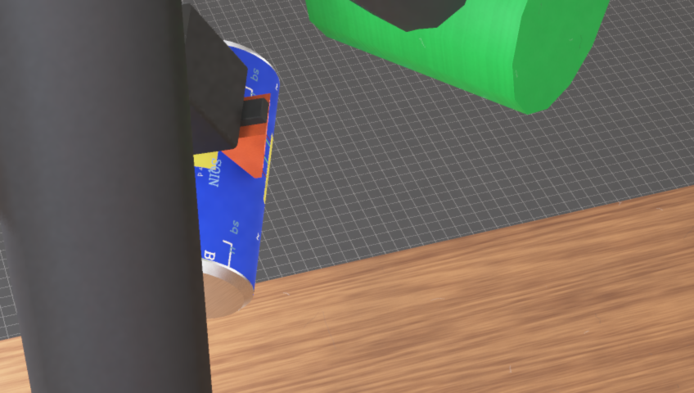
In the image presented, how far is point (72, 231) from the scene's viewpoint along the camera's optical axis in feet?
1.550

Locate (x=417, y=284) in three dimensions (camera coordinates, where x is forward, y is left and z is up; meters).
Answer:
(1.008, -0.042, -0.053)

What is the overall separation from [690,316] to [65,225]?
0.592 metres

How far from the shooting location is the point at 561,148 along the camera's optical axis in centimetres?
213.0

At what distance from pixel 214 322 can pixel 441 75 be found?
0.432m

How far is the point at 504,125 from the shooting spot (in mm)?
2165

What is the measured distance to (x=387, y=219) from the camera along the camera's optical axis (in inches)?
79.74

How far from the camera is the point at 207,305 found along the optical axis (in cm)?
79.2

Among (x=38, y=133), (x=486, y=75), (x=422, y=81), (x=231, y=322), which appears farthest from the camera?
(x=422, y=81)

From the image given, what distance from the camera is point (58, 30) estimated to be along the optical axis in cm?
42.8

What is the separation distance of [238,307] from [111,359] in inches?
11.20

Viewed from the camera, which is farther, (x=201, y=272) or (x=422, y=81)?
(x=422, y=81)

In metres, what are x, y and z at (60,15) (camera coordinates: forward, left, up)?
(0.424, 0.072, 0.046)

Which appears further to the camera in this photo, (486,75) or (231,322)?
(231,322)

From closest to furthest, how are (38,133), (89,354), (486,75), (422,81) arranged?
1. (38,133)
2. (89,354)
3. (486,75)
4. (422,81)

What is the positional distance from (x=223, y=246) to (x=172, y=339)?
0.251 meters

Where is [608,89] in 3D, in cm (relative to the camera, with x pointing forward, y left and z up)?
(222.5, -34.5, 14.1)

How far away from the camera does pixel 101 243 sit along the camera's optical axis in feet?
1.560

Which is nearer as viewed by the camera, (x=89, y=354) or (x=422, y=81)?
(x=89, y=354)

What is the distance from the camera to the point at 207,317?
80.4 centimetres

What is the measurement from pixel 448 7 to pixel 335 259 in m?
1.428

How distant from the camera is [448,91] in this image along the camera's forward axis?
222.0 centimetres

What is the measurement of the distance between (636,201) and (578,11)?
501 millimetres
